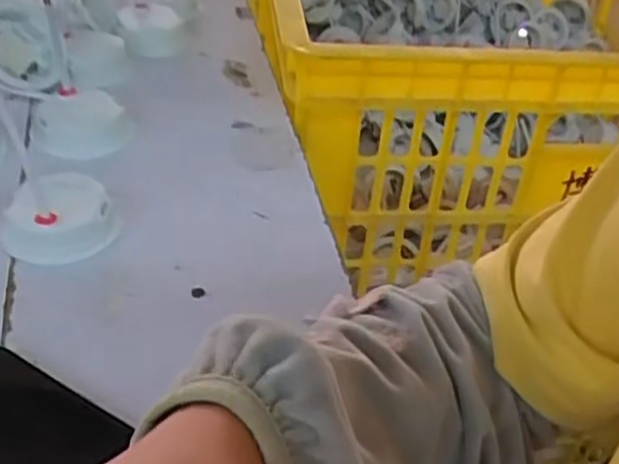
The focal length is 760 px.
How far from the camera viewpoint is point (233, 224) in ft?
1.720

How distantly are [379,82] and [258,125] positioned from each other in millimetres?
105

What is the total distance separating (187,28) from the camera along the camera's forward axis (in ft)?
2.469

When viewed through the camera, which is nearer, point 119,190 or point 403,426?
point 403,426

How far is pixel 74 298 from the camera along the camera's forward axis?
0.455 m

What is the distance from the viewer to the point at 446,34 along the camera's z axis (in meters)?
1.313

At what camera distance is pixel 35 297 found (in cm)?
45.1

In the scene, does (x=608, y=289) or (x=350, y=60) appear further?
(x=350, y=60)

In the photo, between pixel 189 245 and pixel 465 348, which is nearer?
pixel 465 348

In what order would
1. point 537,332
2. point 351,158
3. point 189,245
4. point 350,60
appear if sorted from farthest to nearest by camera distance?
point 351,158
point 350,60
point 189,245
point 537,332

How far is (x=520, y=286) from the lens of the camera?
33.2 cm

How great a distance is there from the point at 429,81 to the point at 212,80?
0.662ft

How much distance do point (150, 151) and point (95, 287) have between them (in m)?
0.146

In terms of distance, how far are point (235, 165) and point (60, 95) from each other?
149mm

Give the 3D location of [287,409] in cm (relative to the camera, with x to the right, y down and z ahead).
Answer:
(-0.7, 5.7, 24.6)

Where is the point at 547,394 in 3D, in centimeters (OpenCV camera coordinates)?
(10.4, 7.1, 32.9)

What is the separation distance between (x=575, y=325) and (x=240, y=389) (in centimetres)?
14.0

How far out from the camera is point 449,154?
669 millimetres

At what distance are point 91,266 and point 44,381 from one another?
0.095 metres

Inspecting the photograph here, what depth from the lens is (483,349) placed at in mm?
341

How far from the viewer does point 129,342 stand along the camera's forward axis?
1.424ft

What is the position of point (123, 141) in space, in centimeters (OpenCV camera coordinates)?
(-13.8, -6.7, 57.6)

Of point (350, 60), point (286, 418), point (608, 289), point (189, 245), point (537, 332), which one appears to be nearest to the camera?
point (286, 418)
